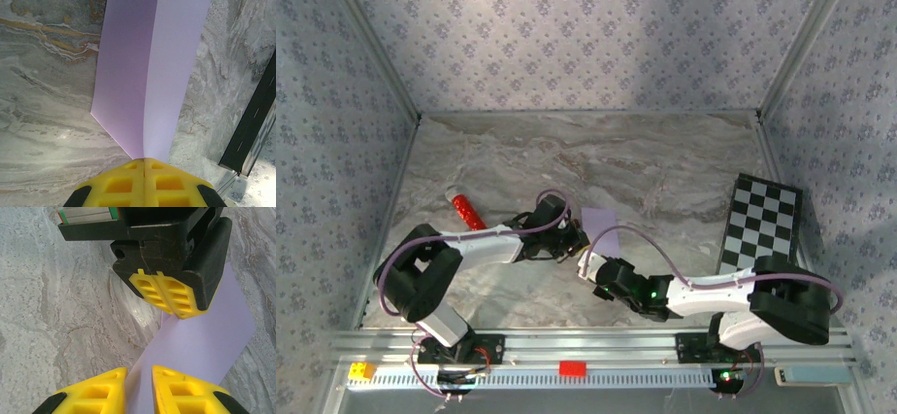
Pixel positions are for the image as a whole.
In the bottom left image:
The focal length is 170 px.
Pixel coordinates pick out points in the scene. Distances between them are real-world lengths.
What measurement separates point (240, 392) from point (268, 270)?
0.24m

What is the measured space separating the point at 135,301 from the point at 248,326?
0.536ft

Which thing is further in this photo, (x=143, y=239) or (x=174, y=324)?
(x=174, y=324)

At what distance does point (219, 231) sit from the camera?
8.7 cm

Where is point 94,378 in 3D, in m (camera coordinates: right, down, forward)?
(-0.020, 0.031, 0.076)

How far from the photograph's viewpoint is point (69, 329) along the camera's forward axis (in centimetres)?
13.8

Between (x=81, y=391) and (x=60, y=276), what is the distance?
11.7 cm

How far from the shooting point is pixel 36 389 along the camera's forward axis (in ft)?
0.38

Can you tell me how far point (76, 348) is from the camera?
0.14 m

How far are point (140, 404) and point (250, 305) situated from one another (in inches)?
8.36

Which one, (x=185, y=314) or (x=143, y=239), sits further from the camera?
(x=185, y=314)

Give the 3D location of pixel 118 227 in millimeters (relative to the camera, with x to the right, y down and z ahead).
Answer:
(-9, -34, 69)

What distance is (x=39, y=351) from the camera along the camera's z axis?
0.409 feet

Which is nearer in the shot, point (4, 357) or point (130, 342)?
point (4, 357)

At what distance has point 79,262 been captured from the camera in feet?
0.54

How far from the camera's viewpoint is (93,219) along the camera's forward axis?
75 mm

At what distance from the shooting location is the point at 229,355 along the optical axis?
193mm

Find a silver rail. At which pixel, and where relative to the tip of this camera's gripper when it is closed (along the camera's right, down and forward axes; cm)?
[86, 215], offset (-2.4, -7.8, -1.9)
